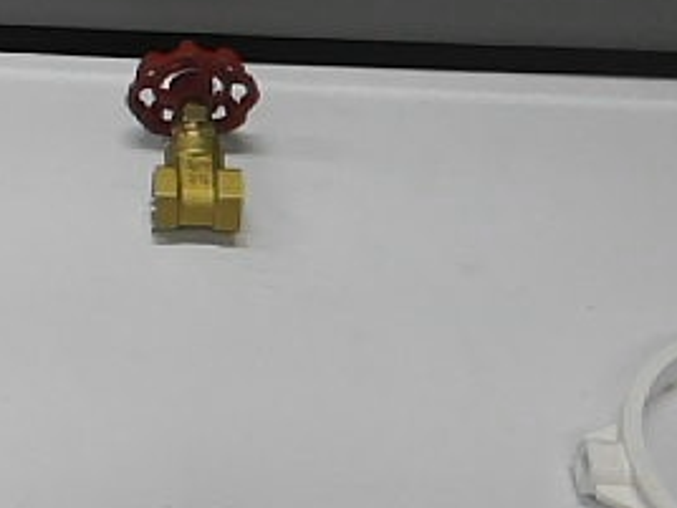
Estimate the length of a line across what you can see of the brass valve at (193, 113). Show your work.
True size ~ 7.3 cm
Edge pixels: (189, 229), (196, 45)
Apparent size = sqrt((196 - 189)**2 + (229 - 45)**2) = 184 px
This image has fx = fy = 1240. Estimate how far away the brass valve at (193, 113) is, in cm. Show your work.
Depth = focal length * true size / apparent size = 1240 * 7.3 / 184 = 49.2 cm
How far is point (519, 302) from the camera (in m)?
0.467
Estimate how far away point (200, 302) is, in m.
0.455
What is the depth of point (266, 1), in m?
0.547
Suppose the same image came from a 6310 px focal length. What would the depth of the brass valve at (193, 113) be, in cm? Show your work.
Depth = focal length * true size / apparent size = 6310 * 7.3 / 184 = 250.3 cm
